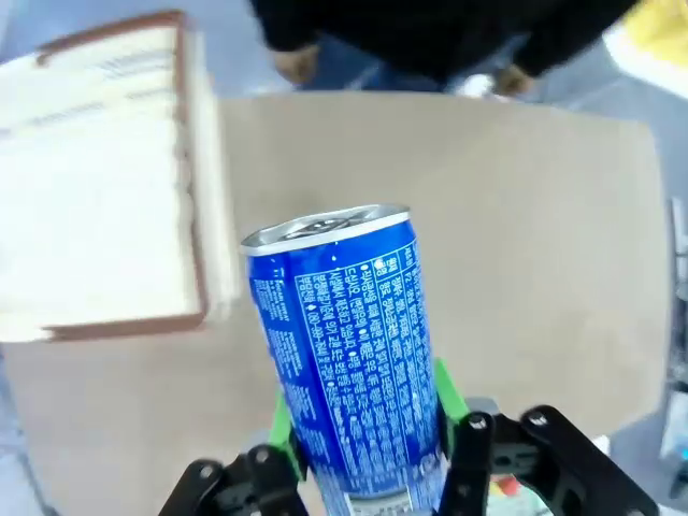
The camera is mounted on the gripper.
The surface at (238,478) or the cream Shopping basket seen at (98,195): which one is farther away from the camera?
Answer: cream Shopping basket seen at (98,195)
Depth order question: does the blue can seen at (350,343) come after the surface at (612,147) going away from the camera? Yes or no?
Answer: no
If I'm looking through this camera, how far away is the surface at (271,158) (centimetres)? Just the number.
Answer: 45.3
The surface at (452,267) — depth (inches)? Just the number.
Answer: 20.6
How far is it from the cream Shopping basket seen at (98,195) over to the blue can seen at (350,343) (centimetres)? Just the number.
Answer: 26.6
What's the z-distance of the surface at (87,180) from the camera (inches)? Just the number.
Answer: 9.9
